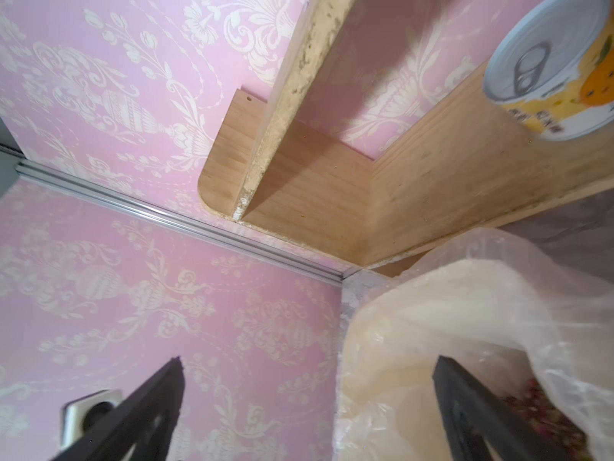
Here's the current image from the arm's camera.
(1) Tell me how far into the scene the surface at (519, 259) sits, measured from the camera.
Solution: 16.1cm
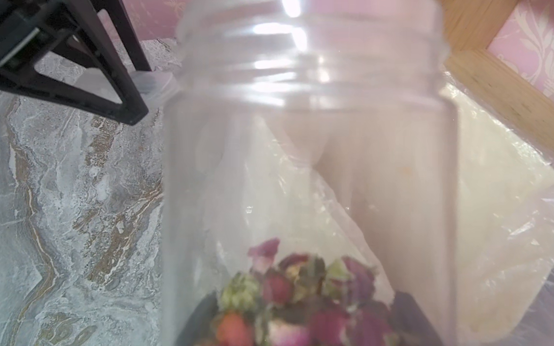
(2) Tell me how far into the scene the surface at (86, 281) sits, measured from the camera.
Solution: 39.1cm
